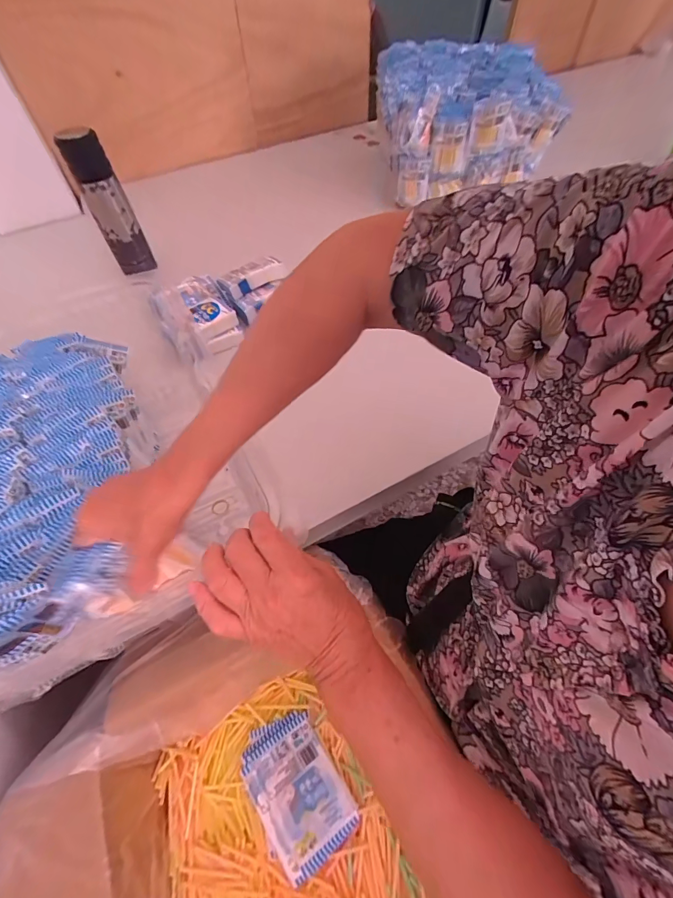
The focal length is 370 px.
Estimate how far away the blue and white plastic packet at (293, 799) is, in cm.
38.0
